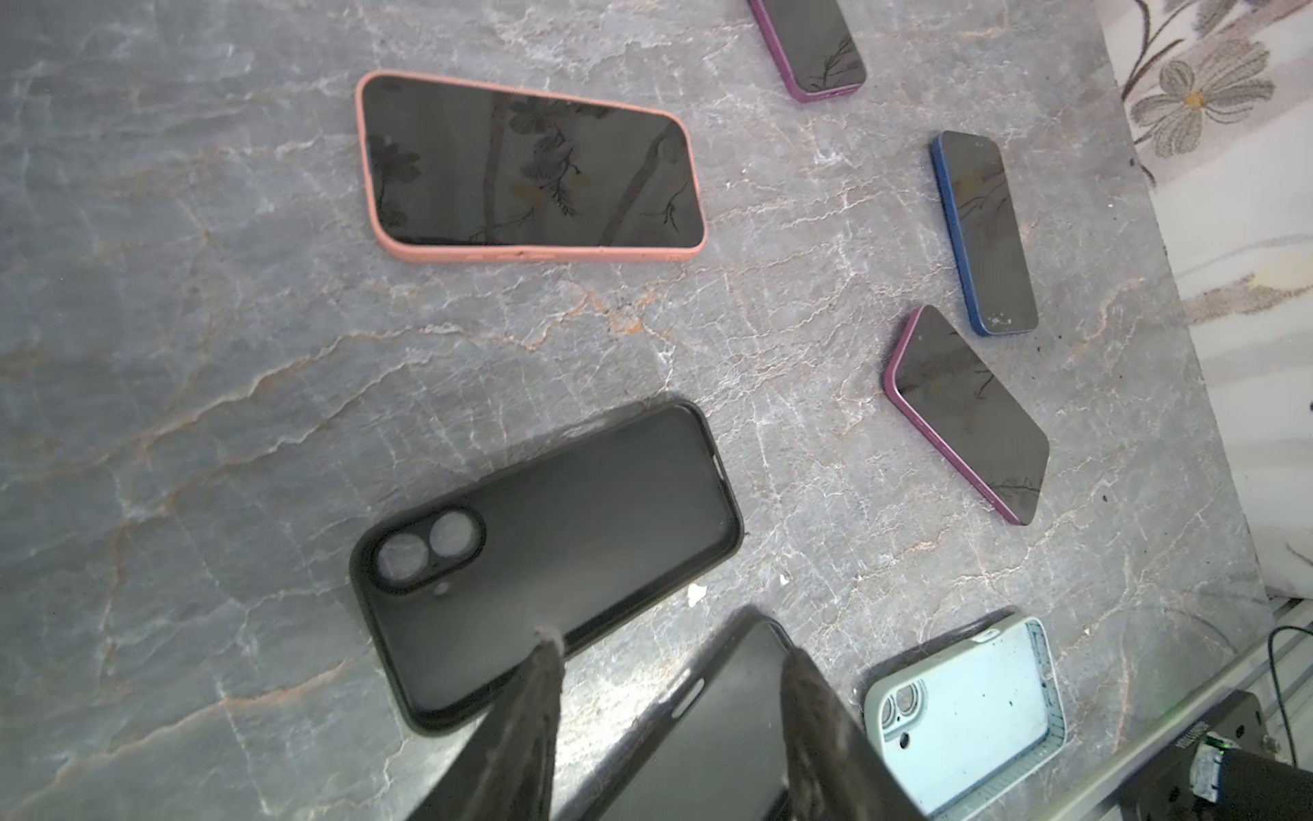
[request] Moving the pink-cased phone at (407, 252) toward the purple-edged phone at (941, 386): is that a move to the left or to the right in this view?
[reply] right
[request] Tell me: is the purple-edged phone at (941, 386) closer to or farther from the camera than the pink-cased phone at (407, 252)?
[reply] farther
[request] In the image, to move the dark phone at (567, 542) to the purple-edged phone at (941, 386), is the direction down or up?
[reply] up
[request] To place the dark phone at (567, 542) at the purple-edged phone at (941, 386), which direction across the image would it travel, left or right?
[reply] right
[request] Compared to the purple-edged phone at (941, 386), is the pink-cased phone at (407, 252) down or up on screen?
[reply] up
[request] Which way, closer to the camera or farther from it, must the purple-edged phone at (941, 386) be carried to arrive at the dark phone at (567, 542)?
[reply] closer
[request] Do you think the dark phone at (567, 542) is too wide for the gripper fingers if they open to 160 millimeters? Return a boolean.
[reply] false
